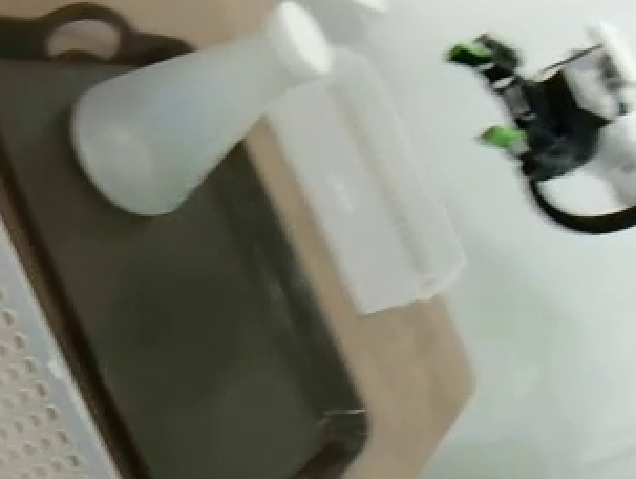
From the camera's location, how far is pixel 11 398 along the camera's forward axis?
330mm

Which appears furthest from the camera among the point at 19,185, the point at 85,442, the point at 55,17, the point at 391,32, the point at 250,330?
the point at 391,32

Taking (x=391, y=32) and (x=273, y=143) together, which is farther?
(x=391, y=32)

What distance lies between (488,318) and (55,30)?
4.568ft

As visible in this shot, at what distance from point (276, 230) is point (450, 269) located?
315 millimetres

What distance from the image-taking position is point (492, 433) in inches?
71.05

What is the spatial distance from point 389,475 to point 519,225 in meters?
1.04

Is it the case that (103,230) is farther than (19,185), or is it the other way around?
(103,230)

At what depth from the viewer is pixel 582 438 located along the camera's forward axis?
174.2 cm

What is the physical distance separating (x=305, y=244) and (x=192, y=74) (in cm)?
30.8

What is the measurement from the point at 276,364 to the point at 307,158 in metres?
0.26

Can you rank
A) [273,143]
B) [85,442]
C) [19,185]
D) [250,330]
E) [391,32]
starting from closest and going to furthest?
[85,442], [19,185], [250,330], [273,143], [391,32]

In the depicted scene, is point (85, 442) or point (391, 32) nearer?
point (85, 442)

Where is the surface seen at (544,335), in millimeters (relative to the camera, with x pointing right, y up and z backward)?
(530, -213, -1707)

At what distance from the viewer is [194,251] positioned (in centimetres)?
57.0

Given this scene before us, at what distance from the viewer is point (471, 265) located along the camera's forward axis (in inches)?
67.18

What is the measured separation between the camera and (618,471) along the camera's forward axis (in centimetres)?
173.1

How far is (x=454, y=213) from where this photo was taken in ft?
5.49

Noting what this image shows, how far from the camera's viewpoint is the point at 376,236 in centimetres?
79.5

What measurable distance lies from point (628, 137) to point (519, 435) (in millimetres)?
1214

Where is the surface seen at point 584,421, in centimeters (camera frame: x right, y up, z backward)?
(65.4, -42.4, -173.3)

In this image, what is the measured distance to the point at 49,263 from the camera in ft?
1.39

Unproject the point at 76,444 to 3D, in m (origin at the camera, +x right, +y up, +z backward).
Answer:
(-0.107, -0.092, -0.321)
